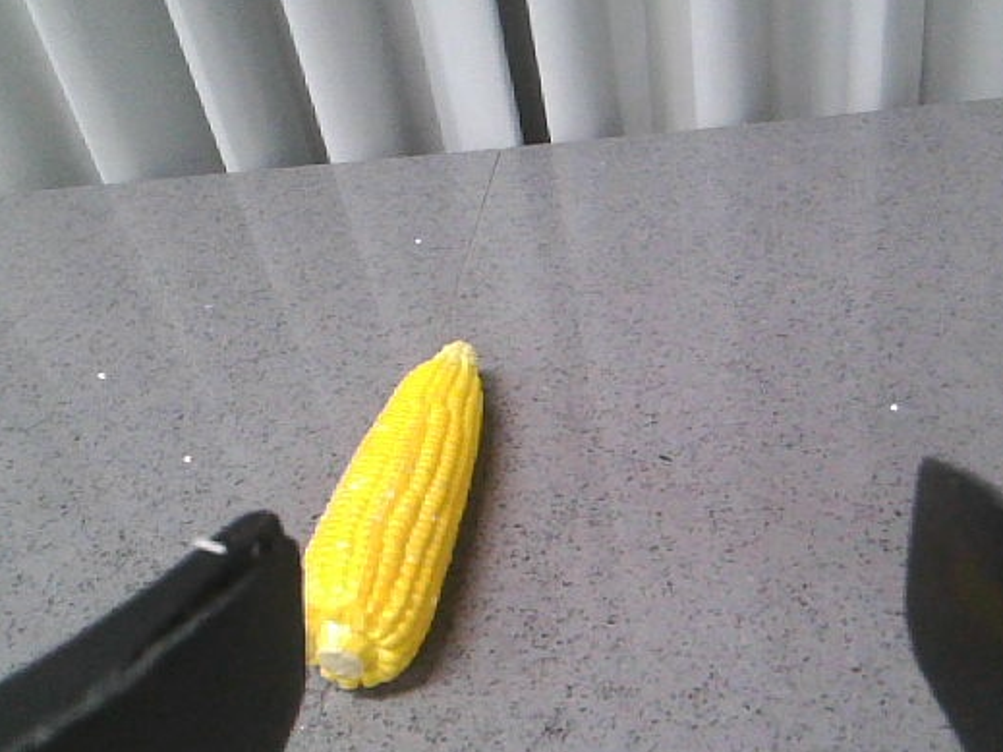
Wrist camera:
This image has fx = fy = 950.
Teleop here, how wide is the corn so I can set the jaws? Give it in cm. -> 4.8
So how far away from us is the corn in this picture? Give it in cm. -> 33.3
